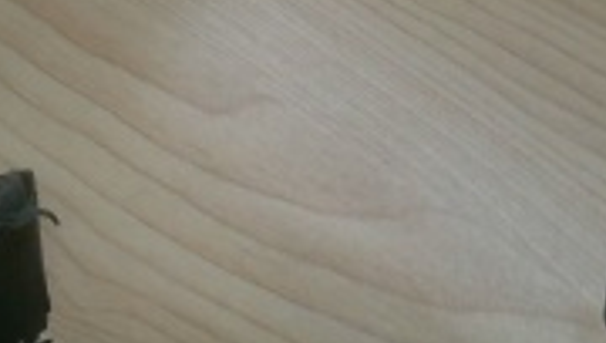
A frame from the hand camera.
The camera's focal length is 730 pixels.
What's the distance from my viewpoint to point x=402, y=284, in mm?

184 millimetres

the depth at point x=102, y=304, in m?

0.188 metres

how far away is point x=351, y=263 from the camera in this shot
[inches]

7.3 inches

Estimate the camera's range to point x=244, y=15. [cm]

20.3 centimetres

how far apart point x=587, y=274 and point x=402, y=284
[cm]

4.5 centimetres

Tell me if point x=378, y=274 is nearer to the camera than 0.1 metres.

No

